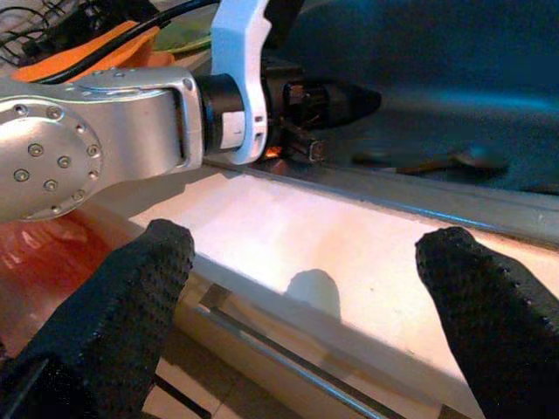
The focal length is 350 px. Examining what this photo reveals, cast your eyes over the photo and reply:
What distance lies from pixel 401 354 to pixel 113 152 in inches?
6.20

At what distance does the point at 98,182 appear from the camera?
17.0 centimetres

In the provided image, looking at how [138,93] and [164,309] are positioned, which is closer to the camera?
[164,309]

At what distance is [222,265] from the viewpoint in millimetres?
194

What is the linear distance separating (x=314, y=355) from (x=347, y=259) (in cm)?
10.0

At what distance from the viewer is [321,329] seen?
0.168m

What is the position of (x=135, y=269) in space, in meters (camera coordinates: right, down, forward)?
(-0.029, 0.014, 0.072)

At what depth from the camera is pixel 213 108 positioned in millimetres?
194

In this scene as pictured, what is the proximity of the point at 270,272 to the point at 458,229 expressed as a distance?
0.346 ft

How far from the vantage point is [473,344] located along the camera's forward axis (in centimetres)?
7.7

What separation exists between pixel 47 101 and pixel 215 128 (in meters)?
0.079

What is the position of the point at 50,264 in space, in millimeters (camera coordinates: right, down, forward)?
(-343, 94, 526)

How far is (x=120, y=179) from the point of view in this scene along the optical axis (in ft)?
0.590

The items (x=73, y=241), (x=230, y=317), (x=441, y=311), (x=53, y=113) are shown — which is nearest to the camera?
(x=441, y=311)

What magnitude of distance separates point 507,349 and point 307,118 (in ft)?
0.605

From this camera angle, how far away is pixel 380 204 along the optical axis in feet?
0.616

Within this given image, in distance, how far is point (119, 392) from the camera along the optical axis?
64 millimetres

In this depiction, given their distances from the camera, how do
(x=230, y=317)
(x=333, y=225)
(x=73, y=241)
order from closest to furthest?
(x=333, y=225) → (x=230, y=317) → (x=73, y=241)

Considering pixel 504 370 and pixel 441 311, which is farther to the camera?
pixel 441 311

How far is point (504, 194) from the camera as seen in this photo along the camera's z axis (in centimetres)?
16.8

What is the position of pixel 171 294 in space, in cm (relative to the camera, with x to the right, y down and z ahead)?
(-2.7, 2.3, 8.8)

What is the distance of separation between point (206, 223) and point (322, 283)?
0.090m

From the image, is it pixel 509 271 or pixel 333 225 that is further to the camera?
pixel 333 225
